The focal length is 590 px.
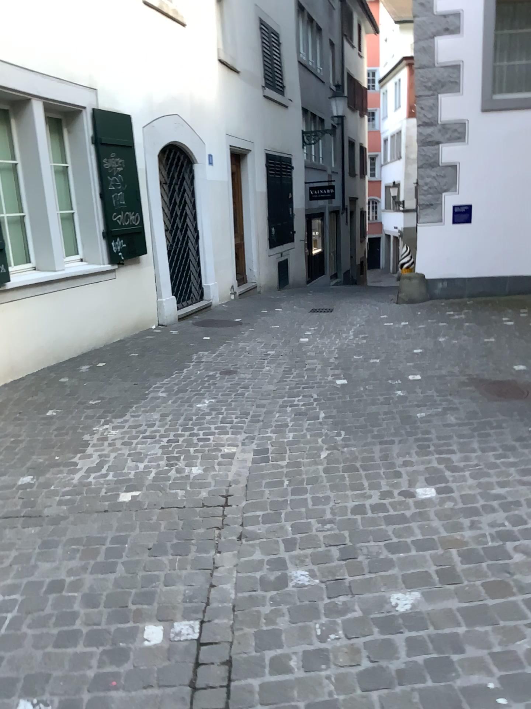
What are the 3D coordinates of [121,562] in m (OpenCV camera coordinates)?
(-0.59, 0.89, 2.45)

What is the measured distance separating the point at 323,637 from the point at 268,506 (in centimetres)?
97

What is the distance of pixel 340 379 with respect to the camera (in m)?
4.84

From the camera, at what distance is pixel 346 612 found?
203 centimetres

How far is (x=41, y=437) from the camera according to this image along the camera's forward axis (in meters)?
3.91

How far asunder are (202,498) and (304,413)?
1335 millimetres

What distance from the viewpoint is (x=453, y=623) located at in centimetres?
191

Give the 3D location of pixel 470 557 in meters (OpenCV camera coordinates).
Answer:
(0.79, 0.80, 2.26)

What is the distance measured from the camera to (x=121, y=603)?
2.19 metres

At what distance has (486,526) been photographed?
244cm

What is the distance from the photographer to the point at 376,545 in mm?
2416

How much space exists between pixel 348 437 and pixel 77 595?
187 centimetres

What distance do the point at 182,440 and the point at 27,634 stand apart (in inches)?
71.8

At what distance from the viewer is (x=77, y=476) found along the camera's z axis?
3.30 meters

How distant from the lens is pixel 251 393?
4.69 meters

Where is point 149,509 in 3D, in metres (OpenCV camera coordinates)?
(-0.56, 0.80, 2.89)

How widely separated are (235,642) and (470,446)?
1850 mm

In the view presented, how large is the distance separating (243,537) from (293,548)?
0.25 metres
